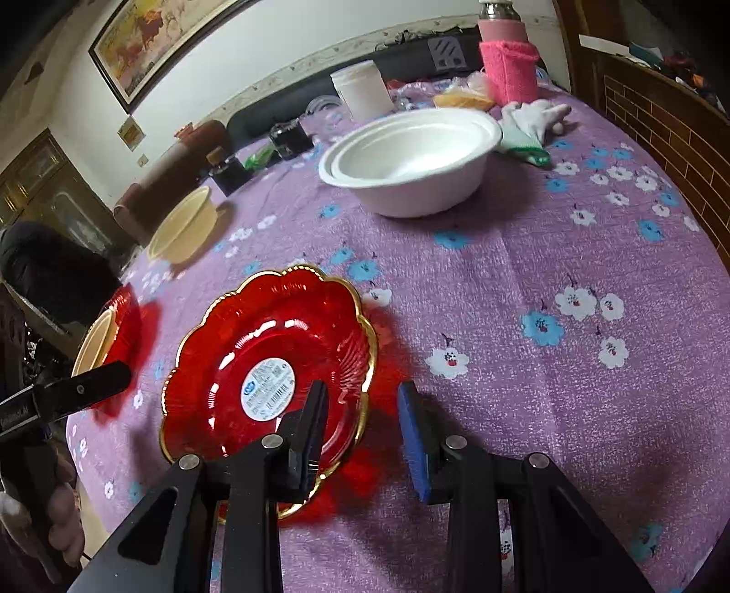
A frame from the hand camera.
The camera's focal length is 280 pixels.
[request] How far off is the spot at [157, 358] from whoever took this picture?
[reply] Roughly 24.2 centimetres.
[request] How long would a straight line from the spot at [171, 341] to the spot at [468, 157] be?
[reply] Roughly 31.0 centimetres.
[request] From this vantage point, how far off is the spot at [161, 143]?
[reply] Roughly 157.7 centimetres.
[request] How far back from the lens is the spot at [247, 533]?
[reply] Roughly 4.3 centimetres.
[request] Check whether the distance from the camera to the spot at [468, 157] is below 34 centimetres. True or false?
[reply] True.
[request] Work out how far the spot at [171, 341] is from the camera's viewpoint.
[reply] Roughly 24.7 centimetres.
